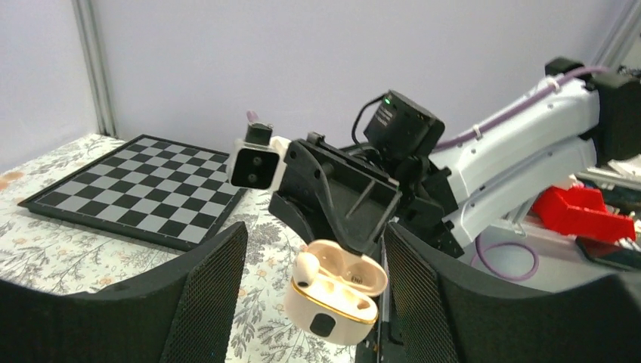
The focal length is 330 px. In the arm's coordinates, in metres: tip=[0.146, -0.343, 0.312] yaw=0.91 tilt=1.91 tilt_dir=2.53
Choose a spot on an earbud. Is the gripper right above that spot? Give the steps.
Earbud: pixel (305, 262)
Going straight down, the gripper lands at: (302, 304)
Gap right in the image ≈ -0.002 m
Gap up in the image ≈ 0.010 m
Image right, in the arm's axes = (cos(yaw), sin(yaw)) = (cos(0.91), sin(0.91)) = (0.614, 0.790)
Image up, in the arm's axes = (-sin(yaw), cos(yaw)) = (-0.790, 0.614)
Move = gap right × image right + gap up × image up = -0.002 × (0.614, 0.790) + 0.010 × (-0.790, 0.614) = (-0.009, 0.005) m
Target = tip + move = (0.146, -0.343) + (-0.009, 0.005) = (0.137, -0.338) m
Distance to move = √((-0.009)² + 0.005²) = 0.010 m
Lined up (within 0.02 m)? 0.010 < 0.02, so yes
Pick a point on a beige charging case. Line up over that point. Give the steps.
Beige charging case: pixel (330, 306)
Going straight down, the gripper lands at: (302, 304)
Gap right in the image ≈ 0.015 m
Gap up in the image ≈ 0.000 m
Image right, in the arm's axes = (cos(yaw), sin(yaw)) = (cos(0.91), sin(0.91)) = (0.614, 0.790)
Image up, in the arm's axes = (-sin(yaw), cos(yaw)) = (-0.790, 0.614)
Move = gap right × image right + gap up × image up = 0.015 × (0.614, 0.790) + 0.000 × (-0.790, 0.614) = (0.009, 0.012) m
Target = tip + move = (0.146, -0.343) + (0.009, 0.012) = (0.155, -0.331) m
Distance to move = √(0.009² + 0.012²) = 0.015 m
Lined up before moving (within 0.02 m)? 0.015 < 0.02, so yes
